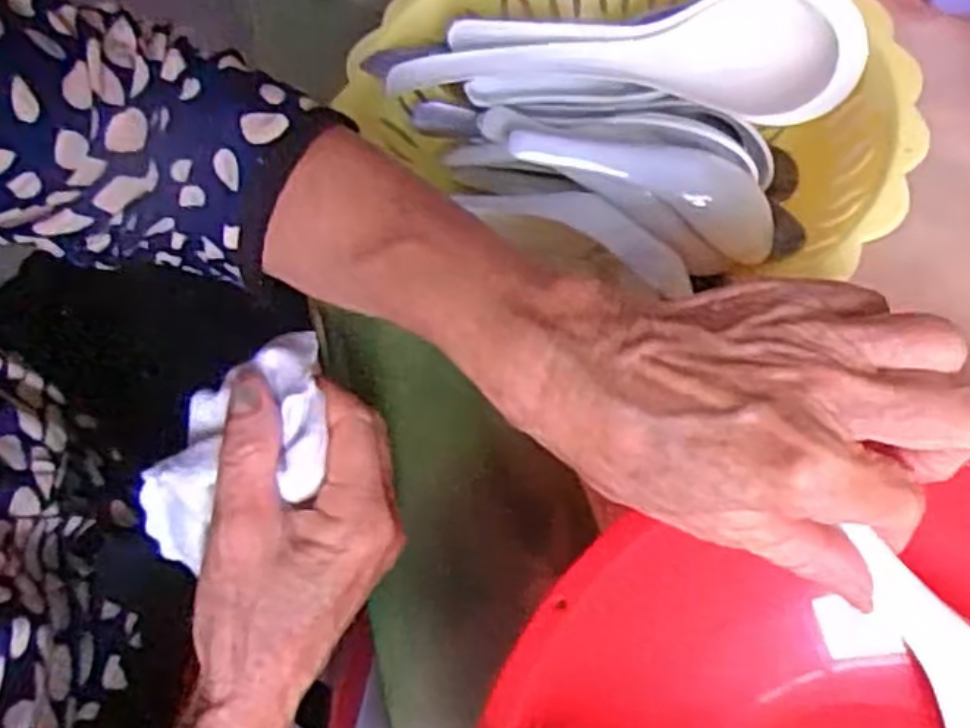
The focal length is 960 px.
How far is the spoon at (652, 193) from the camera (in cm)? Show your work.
Opposite edges: (522, 131), (728, 270)
Actual size parallel to the image plane ≈ 10.6 cm
Size in the image = sqrt((728 - 522)^2 + (270 - 131)^2) = 249 px
Distance from the camera = focal length * actual size / size in the image = 960 * 10.6 / 249 = 40.9 cm
